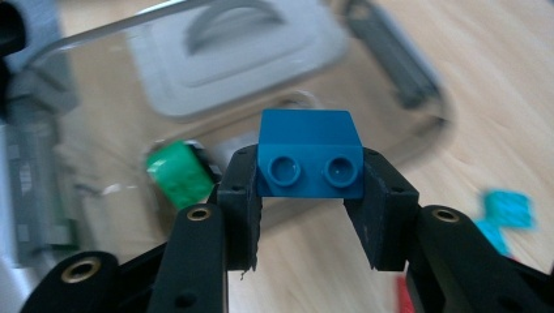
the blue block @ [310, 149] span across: 34 millimetres
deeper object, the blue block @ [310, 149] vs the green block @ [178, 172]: the green block
